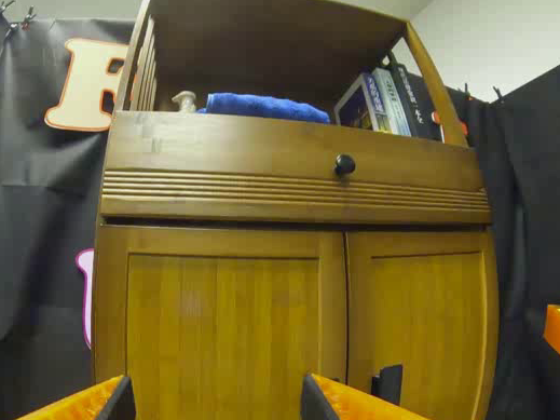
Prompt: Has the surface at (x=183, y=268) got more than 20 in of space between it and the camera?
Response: Nope.

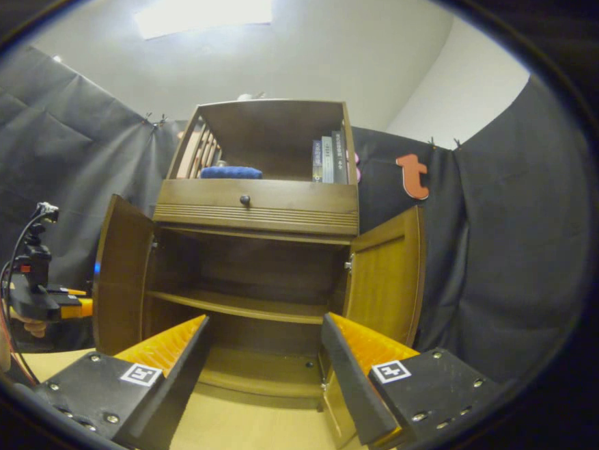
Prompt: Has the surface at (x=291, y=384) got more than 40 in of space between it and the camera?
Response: Nope.

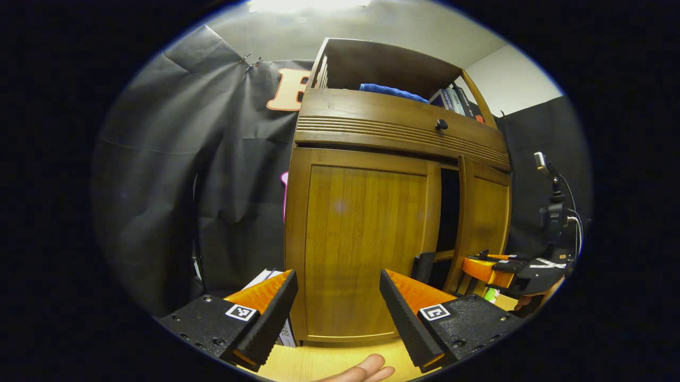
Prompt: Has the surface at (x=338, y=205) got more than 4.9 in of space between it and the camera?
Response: Yep.

